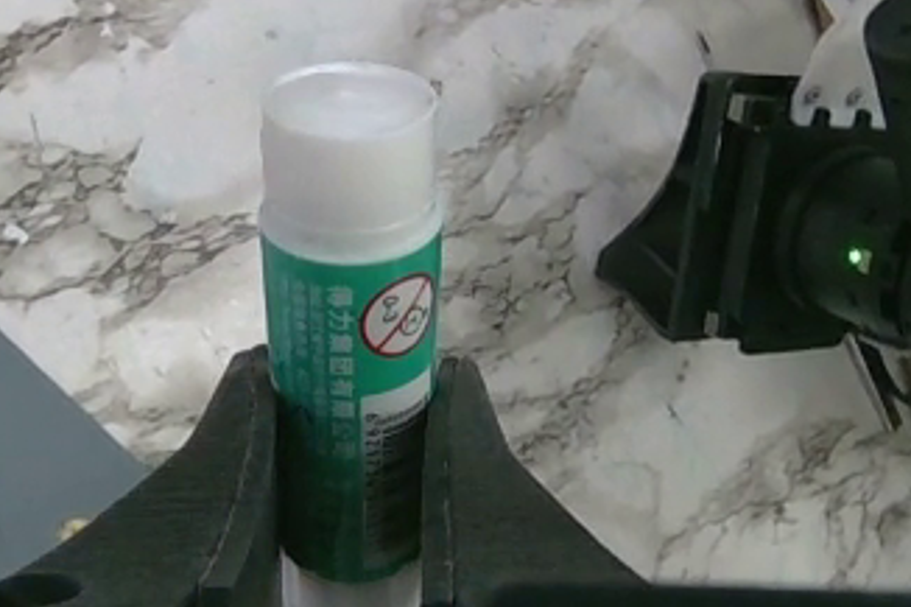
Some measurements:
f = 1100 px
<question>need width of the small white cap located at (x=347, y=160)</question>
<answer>16 mm</answer>
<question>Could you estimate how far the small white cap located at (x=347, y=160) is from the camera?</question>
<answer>103 mm</answer>
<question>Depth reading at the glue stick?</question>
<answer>106 mm</answer>
